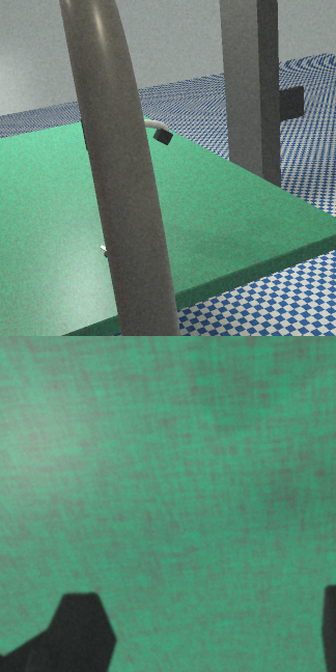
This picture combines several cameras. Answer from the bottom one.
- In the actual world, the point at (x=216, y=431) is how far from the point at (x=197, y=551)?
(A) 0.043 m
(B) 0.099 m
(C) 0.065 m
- C
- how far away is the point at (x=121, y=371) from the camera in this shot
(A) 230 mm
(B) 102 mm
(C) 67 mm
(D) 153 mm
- D
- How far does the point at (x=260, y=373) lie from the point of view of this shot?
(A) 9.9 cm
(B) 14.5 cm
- B
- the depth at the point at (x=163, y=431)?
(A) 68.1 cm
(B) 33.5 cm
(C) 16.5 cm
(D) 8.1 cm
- C
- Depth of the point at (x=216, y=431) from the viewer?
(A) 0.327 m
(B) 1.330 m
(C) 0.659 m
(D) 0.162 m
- D
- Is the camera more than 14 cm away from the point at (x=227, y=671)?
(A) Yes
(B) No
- A
